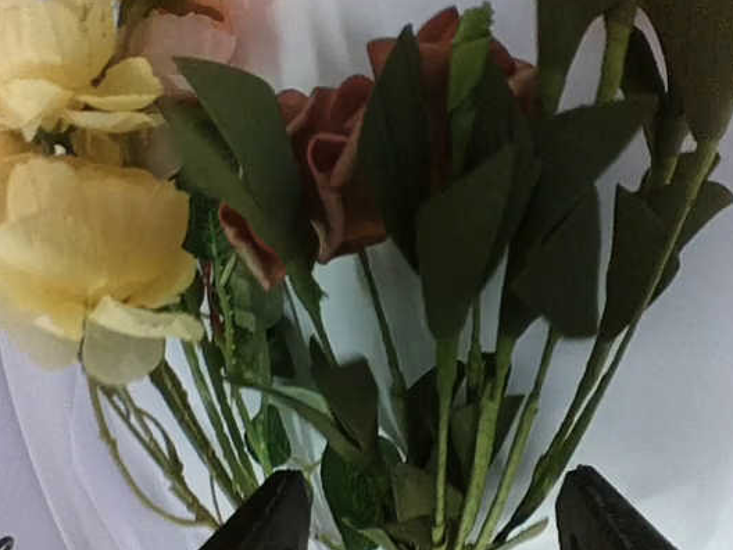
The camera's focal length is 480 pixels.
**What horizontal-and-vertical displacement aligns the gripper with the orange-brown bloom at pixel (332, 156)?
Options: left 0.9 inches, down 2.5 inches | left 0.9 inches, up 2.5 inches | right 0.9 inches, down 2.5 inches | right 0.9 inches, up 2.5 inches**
left 0.9 inches, up 2.5 inches

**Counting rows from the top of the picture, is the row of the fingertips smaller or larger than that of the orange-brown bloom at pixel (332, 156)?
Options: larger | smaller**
larger

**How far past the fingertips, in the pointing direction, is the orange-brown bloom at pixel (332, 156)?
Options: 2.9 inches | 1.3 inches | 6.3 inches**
1.3 inches

